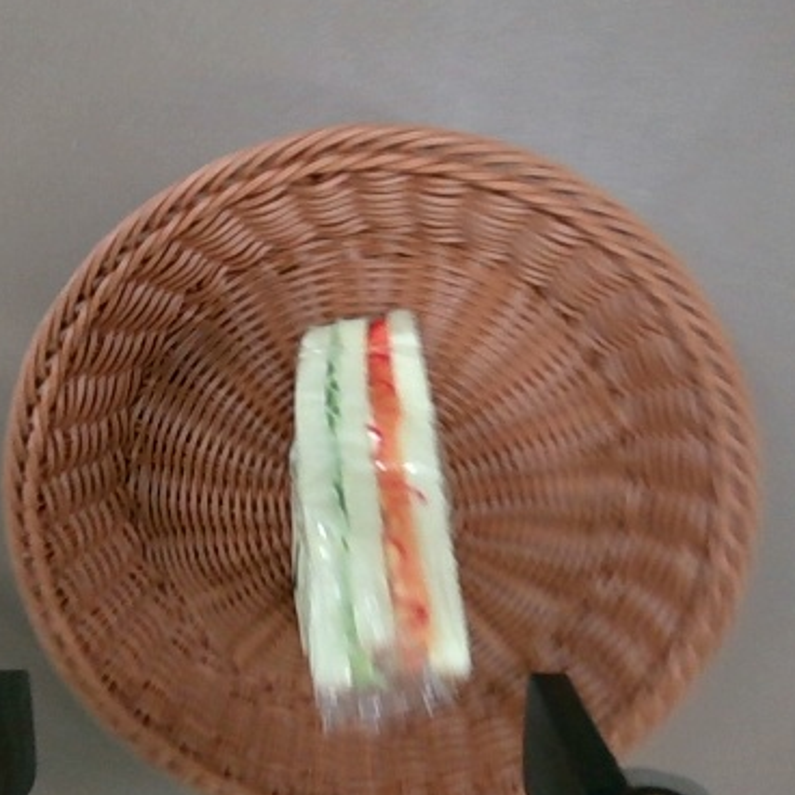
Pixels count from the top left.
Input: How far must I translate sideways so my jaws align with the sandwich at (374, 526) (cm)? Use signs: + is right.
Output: +2
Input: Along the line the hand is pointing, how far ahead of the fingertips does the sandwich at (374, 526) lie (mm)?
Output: 119
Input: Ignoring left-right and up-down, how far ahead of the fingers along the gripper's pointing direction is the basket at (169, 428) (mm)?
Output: 209
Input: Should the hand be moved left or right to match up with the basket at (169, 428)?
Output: left
